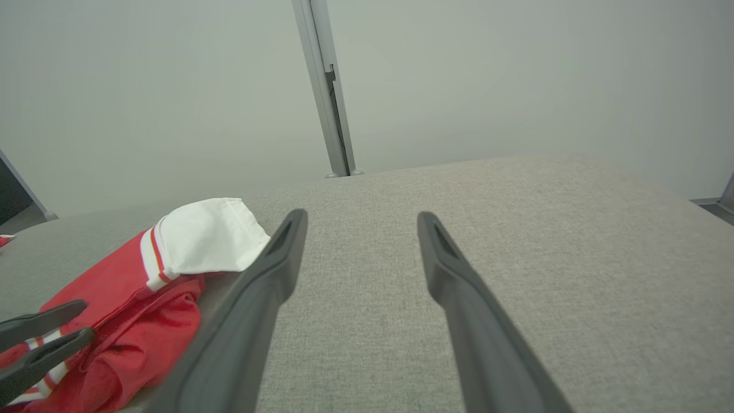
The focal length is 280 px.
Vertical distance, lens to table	7 inches.
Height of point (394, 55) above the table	5 inches.
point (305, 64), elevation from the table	6 inches.
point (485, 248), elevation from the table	0 inches.
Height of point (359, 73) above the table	4 inches.
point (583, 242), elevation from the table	0 inches.
